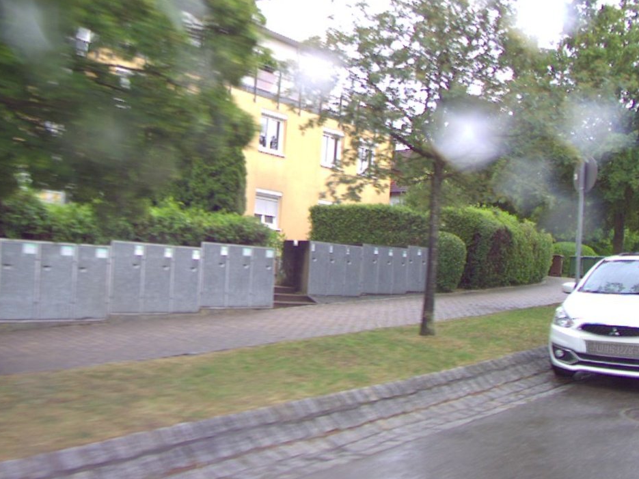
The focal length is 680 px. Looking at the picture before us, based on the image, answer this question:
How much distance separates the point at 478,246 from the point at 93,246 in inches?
542

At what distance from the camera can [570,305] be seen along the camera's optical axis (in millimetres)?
8712

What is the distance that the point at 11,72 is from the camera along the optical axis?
402 cm

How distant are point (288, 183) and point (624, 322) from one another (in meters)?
17.7

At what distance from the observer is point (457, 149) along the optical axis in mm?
10409

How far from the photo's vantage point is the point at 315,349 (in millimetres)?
8277

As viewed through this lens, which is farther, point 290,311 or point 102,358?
point 290,311

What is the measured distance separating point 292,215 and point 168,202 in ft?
42.0

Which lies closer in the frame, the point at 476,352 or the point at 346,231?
the point at 476,352

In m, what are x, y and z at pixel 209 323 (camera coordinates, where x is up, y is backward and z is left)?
(-1.36, -11.23, 1.84)

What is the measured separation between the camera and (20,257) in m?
9.79

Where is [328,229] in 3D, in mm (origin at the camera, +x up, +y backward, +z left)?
(292, -21751, -221)

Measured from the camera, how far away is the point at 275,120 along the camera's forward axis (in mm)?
26488

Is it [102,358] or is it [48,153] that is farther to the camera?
[102,358]

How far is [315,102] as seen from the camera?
32.0ft

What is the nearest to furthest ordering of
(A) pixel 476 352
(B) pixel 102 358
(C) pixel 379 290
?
(B) pixel 102 358 < (A) pixel 476 352 < (C) pixel 379 290

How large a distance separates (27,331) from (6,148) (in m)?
5.49

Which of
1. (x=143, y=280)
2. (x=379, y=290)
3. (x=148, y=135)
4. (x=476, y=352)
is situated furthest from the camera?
(x=379, y=290)

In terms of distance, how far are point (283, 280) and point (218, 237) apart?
11.1ft

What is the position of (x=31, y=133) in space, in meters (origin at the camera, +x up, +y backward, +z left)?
(0.77, -4.82, 2.16)

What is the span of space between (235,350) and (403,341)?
2.24 m

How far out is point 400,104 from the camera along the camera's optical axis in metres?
9.97

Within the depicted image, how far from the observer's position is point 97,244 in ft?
35.7
